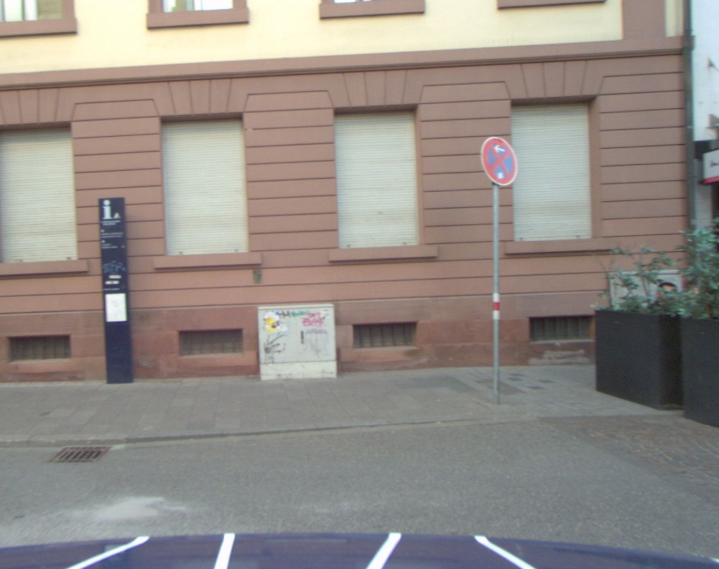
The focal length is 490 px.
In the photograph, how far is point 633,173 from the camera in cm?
872

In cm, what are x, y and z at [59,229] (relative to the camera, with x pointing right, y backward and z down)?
(-475, -688, -88)

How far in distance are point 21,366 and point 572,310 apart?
857cm

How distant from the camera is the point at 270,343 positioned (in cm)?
710

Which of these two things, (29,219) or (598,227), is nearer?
(29,219)

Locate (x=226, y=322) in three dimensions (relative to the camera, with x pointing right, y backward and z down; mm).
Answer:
(-2061, -7250, 588)

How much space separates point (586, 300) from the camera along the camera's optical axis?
862 centimetres

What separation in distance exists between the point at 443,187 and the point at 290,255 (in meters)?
2.55

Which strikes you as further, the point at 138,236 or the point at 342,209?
the point at 342,209

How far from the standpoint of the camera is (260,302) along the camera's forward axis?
24.6ft

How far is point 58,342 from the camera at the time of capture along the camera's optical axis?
6657 millimetres

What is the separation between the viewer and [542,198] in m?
8.67

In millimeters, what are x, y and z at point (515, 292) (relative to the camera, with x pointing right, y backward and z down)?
(2207, -8346, 115)

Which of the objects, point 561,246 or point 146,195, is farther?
point 561,246

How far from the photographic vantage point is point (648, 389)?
610cm

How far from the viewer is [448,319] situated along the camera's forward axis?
8.06 m

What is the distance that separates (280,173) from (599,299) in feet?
17.1

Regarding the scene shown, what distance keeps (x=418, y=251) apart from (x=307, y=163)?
7.33 ft

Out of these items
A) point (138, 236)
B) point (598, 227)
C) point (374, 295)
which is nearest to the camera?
point (138, 236)

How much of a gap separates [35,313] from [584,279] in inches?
334

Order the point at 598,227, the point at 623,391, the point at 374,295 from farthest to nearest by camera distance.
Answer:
the point at 598,227 > the point at 374,295 > the point at 623,391

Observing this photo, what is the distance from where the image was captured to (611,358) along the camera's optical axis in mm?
6601

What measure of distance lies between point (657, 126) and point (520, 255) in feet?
9.25
